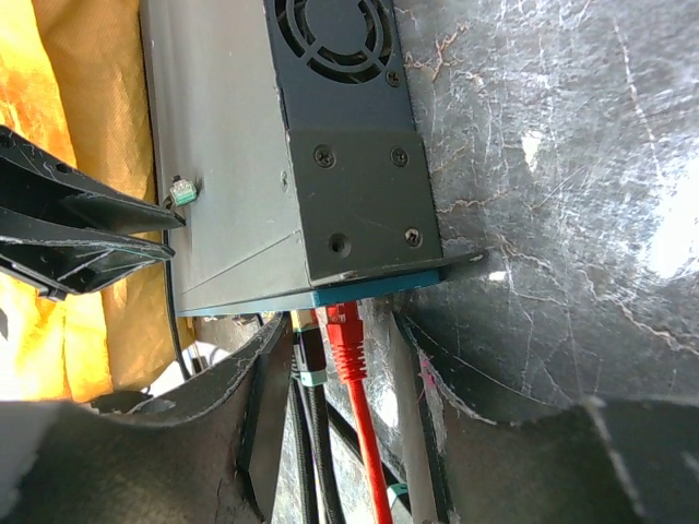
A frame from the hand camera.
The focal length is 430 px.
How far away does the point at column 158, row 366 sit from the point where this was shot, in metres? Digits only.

0.62

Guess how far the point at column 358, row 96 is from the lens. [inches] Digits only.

5

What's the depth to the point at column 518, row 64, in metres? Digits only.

0.10

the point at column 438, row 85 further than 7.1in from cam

Nope.

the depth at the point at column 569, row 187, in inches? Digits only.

4

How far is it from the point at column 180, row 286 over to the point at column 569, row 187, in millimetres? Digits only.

348

